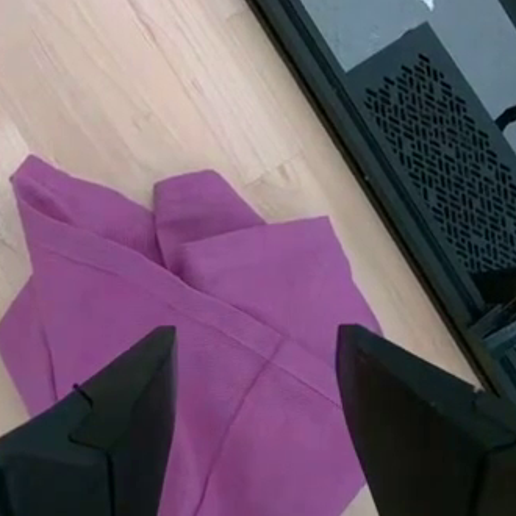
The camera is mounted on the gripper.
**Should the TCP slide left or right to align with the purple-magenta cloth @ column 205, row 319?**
Left

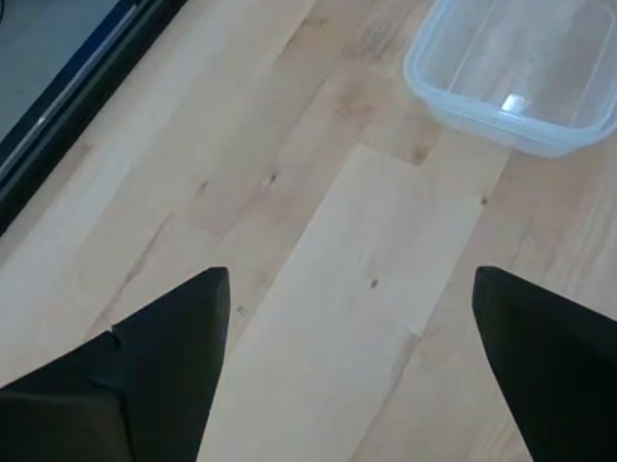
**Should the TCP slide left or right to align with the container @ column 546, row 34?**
Right

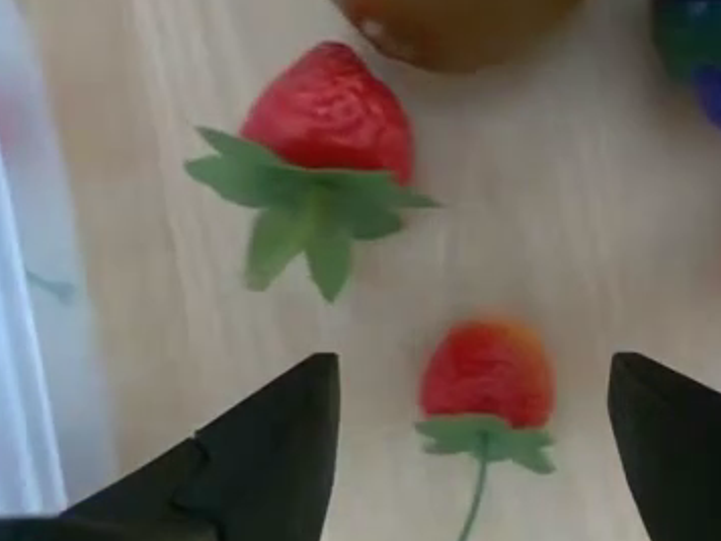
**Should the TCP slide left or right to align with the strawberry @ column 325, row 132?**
Left

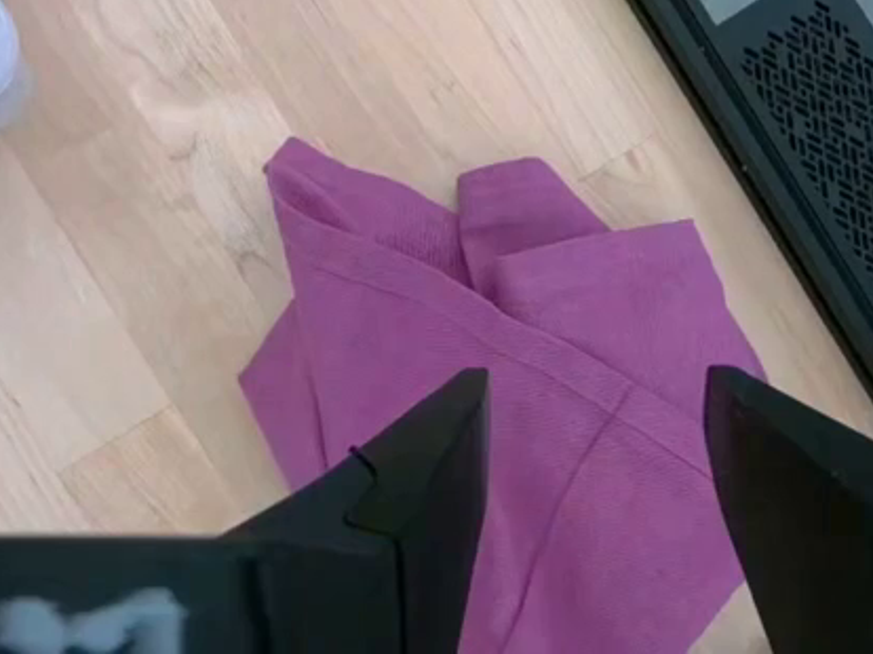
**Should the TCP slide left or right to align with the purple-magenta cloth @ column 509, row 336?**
Left

